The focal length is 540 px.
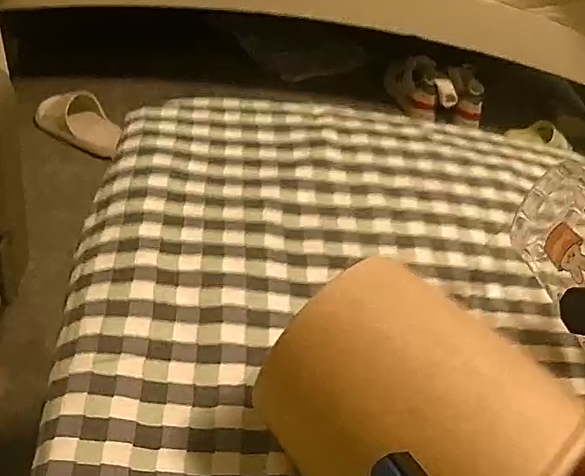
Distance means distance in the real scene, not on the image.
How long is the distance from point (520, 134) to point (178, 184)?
1.386 m

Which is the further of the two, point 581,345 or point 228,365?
point 581,345

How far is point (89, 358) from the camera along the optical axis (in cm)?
19.7

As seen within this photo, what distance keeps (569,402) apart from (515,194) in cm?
23.1

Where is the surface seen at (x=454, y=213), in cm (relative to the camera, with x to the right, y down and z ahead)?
(9.6, -1.6, 30.8)

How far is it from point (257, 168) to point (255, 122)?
1.95 inches

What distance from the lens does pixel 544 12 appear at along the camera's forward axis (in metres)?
1.151

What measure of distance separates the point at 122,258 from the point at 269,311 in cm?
7.2

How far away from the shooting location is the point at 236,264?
24.8 centimetres

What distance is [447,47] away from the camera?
142.6 cm

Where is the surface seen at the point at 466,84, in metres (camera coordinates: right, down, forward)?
(0.488, -0.414, 1.375)

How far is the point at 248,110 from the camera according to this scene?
1.147 feet

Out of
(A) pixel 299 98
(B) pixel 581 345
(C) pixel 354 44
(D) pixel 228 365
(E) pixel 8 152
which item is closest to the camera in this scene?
(D) pixel 228 365

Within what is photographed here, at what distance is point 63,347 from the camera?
20.3 cm

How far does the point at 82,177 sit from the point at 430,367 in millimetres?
1022

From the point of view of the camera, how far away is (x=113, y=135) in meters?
1.110

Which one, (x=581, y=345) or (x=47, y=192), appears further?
(x=47, y=192)

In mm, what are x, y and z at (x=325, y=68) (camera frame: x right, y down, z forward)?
(112, -482, 1501)

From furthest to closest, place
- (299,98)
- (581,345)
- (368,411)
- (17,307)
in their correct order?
(299,98), (17,307), (581,345), (368,411)

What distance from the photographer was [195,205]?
274mm

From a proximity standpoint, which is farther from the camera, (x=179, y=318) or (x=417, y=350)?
(x=179, y=318)

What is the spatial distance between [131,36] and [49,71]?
0.266 metres

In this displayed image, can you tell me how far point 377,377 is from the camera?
5.46 inches
